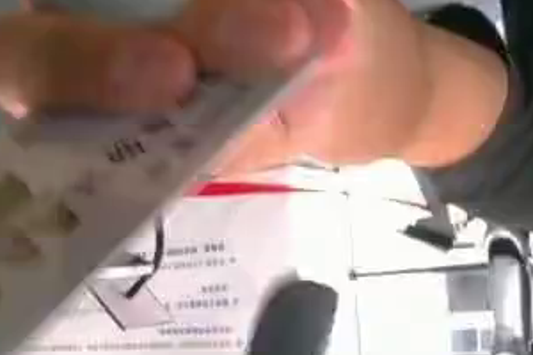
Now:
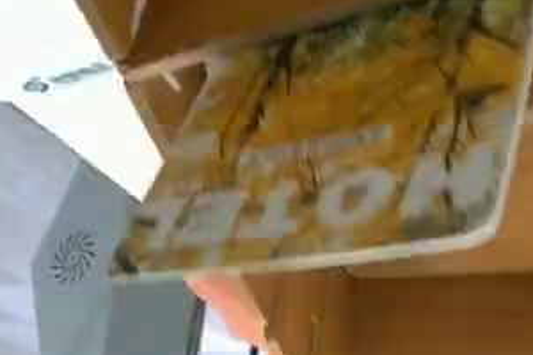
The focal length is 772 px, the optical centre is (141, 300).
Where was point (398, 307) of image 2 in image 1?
out of view
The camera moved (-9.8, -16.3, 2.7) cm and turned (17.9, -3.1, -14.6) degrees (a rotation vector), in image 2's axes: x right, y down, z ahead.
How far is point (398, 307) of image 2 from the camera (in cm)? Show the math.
In image 1: out of view, so can't triangulate
Estimated depth ≈ 22.3 cm
